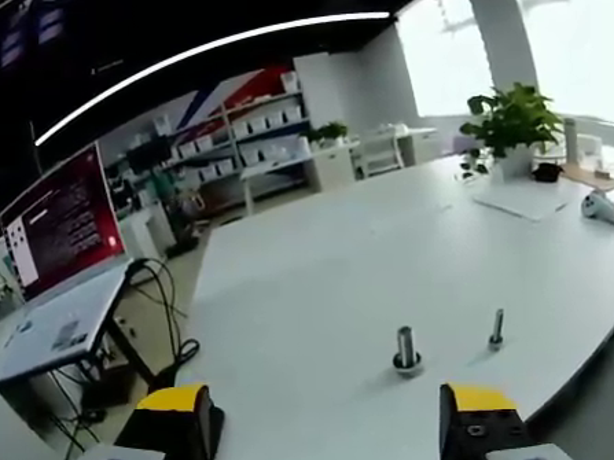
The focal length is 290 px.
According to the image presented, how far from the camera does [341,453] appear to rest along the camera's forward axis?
9.39 inches

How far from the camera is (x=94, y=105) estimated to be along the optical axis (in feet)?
13.394

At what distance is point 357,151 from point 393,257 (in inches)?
111.55

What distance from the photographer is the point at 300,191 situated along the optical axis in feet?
16.459

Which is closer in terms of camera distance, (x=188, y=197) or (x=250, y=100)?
(x=188, y=197)

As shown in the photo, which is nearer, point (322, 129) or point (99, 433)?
point (99, 433)

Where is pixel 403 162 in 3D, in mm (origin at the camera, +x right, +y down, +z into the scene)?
(1151, -832, 3323)

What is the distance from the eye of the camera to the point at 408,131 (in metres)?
3.264

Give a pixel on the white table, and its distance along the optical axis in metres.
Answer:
(316, 269), 0.650 metres

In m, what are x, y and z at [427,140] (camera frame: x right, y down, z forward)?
(1.426, -1.097, 3.156)

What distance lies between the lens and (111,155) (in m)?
4.794

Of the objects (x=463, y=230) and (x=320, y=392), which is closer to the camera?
(x=320, y=392)

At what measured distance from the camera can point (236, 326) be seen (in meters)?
0.526

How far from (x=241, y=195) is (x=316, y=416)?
5.279 meters

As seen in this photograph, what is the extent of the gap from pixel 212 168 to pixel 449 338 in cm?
547.3

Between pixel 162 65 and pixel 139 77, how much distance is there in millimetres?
453

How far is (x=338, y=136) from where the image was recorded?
3.442 meters

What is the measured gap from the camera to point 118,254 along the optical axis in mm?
480
